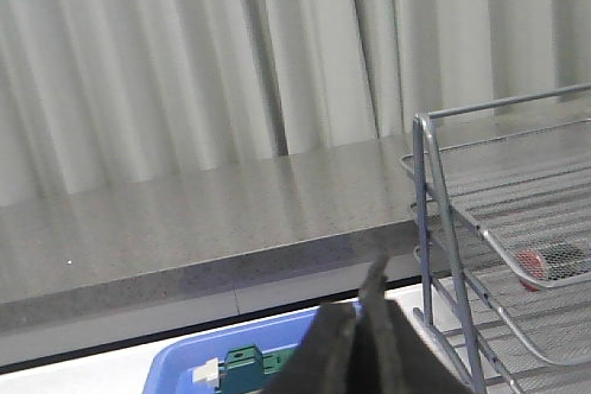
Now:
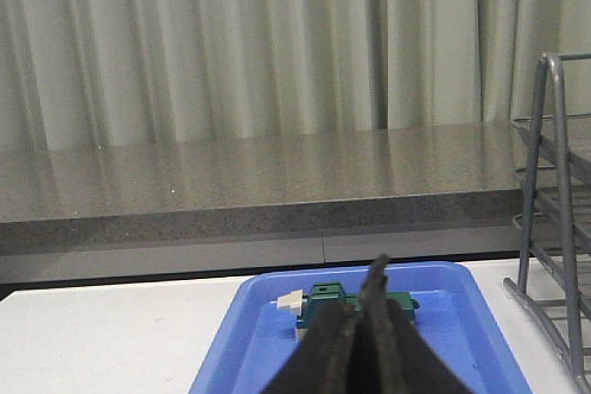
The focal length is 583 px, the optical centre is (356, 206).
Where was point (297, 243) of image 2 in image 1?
[208, 301]
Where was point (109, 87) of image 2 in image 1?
out of view
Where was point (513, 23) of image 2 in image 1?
[395, 41]
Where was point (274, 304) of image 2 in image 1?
[190, 377]
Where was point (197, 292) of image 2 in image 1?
[110, 369]
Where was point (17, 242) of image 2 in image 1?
out of view
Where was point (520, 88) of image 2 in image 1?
[410, 102]
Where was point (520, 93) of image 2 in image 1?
[411, 107]
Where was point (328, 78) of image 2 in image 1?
[222, 112]
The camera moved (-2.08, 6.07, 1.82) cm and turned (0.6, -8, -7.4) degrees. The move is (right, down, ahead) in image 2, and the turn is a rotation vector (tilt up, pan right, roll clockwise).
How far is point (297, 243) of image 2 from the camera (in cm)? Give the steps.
Same point in image 1: (208, 301)
Lens distortion: small
With the camera's turn undone = (208, 301) rotated by (-0.6, 8, 7.4) degrees = (281, 290)
Shift in y = 290 - 243 = 47 px
Pixels from centre = 290 - 206 = 84 px
Depth = (focal length * move down - pixels from centre * move ahead) / shift = (583 * 6.07 - 84 * 1.82) / 47 = (3538.81 - 152.88) / 47 = 3385.93 / 47 = 72.0 cm
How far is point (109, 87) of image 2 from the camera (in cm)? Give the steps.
Same point in image 1: out of view, so can't triangulate
Depth by eye: about 118.0 cm
